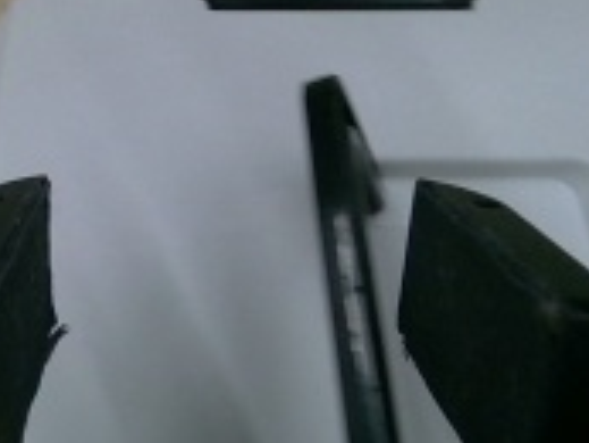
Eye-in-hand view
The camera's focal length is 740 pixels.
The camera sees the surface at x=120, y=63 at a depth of 172 millimeters.
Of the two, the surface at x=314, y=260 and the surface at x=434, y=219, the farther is the surface at x=314, y=260.
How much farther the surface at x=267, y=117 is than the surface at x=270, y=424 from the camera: 27 millimeters.
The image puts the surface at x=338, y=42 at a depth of 185 millimeters.
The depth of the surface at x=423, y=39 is 189 millimeters.
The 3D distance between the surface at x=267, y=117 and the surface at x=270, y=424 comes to 68 millimeters.
